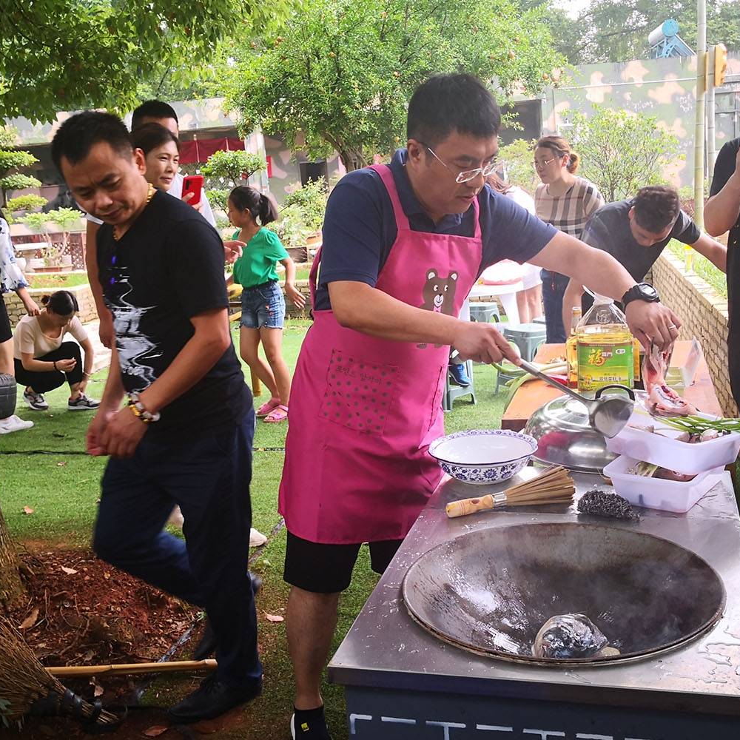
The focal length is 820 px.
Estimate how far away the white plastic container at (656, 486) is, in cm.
196.9
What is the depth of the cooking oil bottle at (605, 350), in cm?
255.1
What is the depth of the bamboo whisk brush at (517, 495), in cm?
201.6
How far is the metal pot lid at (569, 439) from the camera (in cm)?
234.2
